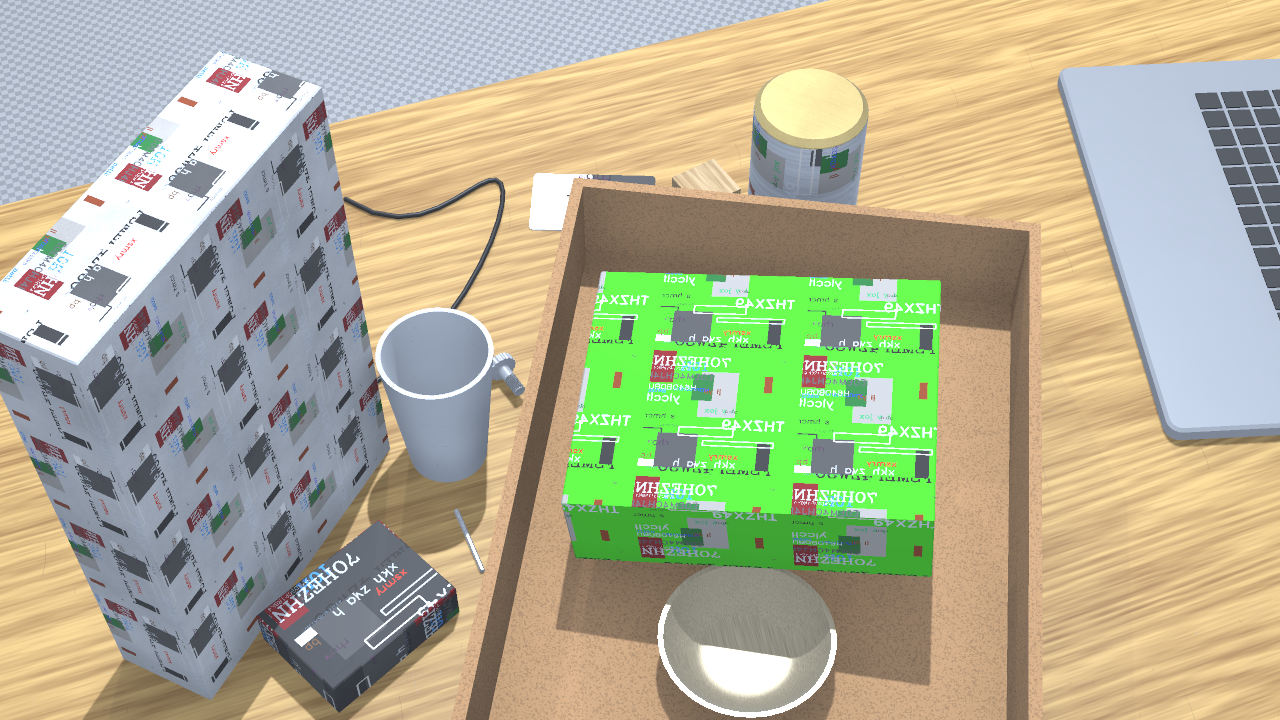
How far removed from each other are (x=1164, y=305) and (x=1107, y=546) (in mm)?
191

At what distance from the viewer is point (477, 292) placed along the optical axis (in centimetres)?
118.6

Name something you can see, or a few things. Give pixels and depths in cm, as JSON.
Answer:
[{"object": "bolt", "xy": [506, 373], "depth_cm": 112.6}, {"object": "box", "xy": [758, 423], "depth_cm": 100.1}]

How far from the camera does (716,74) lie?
1.32 metres

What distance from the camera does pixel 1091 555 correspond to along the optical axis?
105.6 cm

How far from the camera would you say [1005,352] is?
1.15 metres

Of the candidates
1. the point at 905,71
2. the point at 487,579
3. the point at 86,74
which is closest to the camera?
the point at 487,579

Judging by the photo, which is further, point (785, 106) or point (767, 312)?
point (785, 106)

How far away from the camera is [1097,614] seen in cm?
103.1

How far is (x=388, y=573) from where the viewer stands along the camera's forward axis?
3.334ft

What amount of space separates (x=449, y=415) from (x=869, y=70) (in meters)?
0.48

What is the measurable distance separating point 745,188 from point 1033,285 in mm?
241

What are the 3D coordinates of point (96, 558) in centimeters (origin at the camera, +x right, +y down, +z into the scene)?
(-28.1, 10.3, 91.6)

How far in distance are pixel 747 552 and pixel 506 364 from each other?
222mm

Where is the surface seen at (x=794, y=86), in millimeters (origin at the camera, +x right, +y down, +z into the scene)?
(100, -178, 1151)

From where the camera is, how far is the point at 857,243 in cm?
114.9

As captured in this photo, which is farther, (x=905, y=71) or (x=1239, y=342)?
(x=905, y=71)

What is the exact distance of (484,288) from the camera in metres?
1.19
